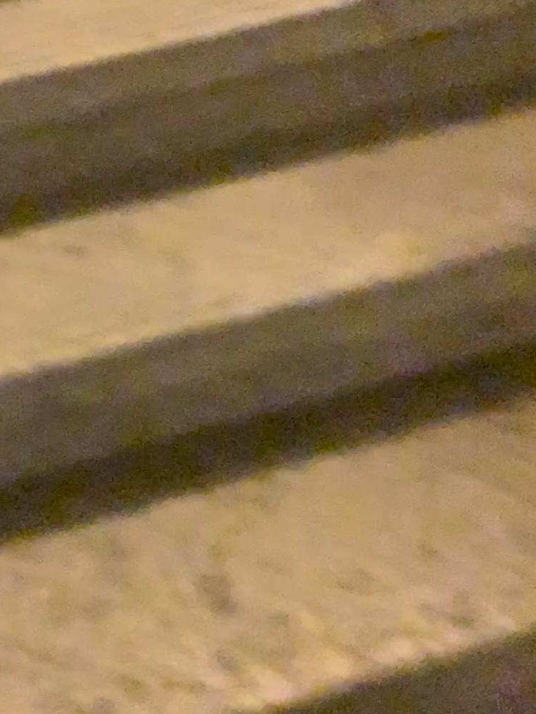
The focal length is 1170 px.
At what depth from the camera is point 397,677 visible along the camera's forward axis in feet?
3.15

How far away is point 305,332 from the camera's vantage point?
3.80 feet

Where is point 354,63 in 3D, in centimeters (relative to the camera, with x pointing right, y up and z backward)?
(10, 36, -143)

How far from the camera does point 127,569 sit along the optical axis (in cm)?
104

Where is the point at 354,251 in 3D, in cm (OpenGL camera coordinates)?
(9, 11, -118)

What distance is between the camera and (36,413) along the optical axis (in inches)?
42.5

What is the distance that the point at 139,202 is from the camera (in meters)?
1.32

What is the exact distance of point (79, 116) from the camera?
1.34 m

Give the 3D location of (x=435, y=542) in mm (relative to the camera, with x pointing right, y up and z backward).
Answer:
(146, -163, -1043)

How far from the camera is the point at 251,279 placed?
1.15 meters

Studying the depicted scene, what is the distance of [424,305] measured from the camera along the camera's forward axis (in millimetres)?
1212

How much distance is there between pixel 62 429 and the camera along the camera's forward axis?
113 centimetres
